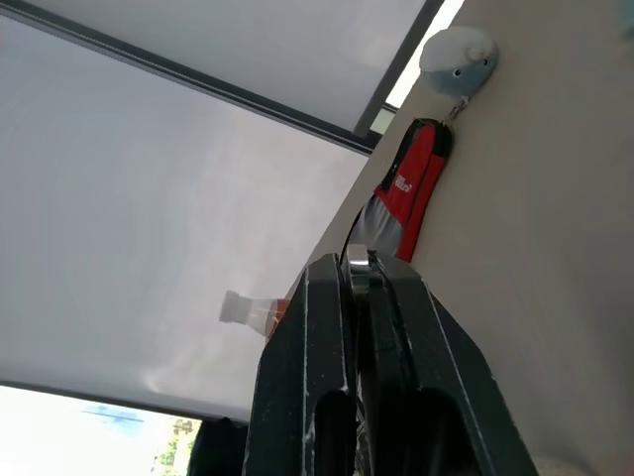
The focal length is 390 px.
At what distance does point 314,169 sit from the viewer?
97.7 cm

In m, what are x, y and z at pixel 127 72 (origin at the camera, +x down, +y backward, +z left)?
(-0.365, -0.863, 0.415)

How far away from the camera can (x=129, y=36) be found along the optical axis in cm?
81.6

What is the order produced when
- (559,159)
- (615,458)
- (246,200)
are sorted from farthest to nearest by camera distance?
(246,200) > (559,159) > (615,458)

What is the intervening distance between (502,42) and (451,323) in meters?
0.463

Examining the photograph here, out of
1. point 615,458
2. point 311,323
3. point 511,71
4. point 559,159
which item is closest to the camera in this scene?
point 311,323

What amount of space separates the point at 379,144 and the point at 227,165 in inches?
18.00

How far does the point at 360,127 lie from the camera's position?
2.830 feet

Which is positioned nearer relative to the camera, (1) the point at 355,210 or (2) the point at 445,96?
(2) the point at 445,96

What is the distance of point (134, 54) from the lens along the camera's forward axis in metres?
0.838

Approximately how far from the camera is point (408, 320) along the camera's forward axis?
6.5 centimetres

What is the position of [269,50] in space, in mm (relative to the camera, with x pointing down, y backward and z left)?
(-377, -786, 87)

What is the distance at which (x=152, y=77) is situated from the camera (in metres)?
0.869

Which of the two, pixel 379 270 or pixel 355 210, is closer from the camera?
pixel 379 270

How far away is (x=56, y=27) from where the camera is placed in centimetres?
81.2

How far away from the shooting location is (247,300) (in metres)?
0.719

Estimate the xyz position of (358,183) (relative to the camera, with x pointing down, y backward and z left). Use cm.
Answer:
(-9.8, -73.0, -8.4)

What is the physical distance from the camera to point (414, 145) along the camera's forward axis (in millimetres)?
495

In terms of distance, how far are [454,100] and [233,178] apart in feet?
2.143

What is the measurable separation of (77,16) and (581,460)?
1.048 m

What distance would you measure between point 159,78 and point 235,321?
569 millimetres

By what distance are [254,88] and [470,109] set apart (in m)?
0.535

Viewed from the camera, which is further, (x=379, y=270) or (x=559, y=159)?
(x=559, y=159)
